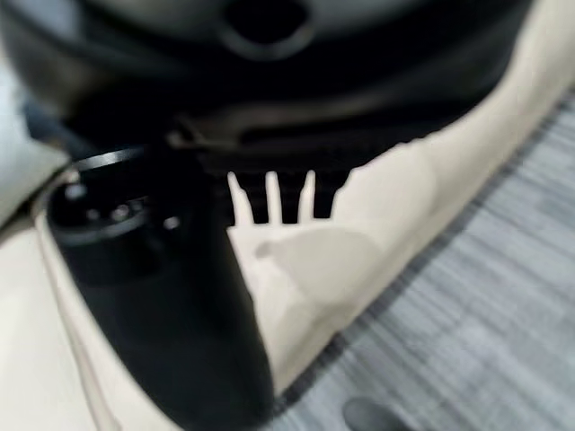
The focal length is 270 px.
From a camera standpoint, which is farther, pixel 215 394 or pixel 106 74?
pixel 215 394

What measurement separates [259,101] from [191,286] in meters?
0.038

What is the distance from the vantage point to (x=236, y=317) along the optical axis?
65 mm

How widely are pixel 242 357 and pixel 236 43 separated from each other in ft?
0.222

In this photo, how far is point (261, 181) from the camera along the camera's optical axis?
4.20 inches

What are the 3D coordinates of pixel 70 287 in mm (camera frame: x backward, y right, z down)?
(-305, -243, 71)

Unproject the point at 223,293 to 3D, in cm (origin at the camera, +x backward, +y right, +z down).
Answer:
(-6.0, -1.4, 1.5)

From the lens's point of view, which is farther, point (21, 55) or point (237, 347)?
point (237, 347)

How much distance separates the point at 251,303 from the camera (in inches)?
2.82

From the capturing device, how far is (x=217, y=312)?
61 millimetres

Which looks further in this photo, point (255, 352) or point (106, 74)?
point (255, 352)

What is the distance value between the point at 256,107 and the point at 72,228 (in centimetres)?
3.8

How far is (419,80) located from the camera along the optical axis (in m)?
0.047

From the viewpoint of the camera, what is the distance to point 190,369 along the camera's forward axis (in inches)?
2.54

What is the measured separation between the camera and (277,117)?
2.00 inches

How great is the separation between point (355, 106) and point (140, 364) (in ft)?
0.235

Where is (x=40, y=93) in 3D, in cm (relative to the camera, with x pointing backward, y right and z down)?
(-4.6, -4.2, -2.3)

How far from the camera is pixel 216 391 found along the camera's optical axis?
71 millimetres

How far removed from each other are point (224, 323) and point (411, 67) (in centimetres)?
6.3

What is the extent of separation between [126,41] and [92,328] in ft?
1.020

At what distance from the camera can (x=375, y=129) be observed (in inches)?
2.21
